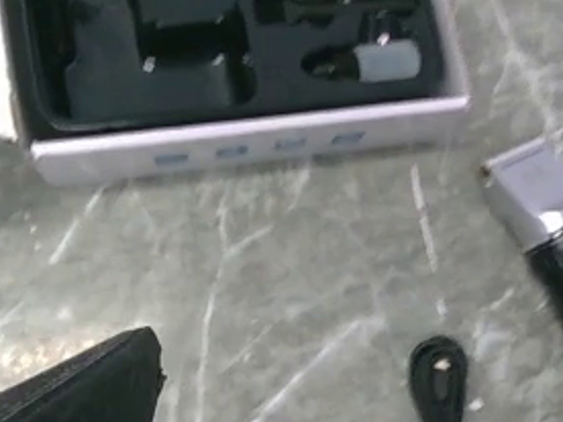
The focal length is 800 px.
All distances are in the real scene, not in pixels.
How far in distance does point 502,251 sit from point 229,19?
193 mm

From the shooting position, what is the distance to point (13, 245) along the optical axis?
414 mm

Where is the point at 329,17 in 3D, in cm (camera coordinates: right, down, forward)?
(2.5, -9.6, 40.5)

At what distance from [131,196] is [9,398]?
1.037ft

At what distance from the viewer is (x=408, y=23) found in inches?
16.09

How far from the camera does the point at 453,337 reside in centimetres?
42.8

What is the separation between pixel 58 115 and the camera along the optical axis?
0.379m

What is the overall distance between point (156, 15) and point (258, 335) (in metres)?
0.171

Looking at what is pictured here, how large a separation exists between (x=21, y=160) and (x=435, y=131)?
21.0 centimetres

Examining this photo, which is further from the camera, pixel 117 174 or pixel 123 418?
pixel 117 174

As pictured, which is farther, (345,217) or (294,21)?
(345,217)

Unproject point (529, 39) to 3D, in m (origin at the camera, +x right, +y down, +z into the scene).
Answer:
(0.152, -0.105, 0.477)

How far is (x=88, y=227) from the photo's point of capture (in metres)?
0.421

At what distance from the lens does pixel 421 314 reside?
0.429 metres

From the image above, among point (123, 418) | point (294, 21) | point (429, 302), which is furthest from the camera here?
point (429, 302)

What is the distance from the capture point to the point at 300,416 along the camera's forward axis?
40.9cm

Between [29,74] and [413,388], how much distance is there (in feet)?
0.782

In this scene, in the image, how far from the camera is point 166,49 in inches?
16.87

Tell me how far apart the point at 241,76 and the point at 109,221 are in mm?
99

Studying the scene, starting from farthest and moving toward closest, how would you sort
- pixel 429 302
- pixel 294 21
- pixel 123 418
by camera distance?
pixel 429 302 > pixel 294 21 > pixel 123 418

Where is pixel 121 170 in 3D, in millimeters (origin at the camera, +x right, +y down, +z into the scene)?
(-76, -19, 406)

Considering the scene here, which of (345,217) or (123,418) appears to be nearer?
(123,418)

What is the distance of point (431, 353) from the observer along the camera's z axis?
16.20 inches
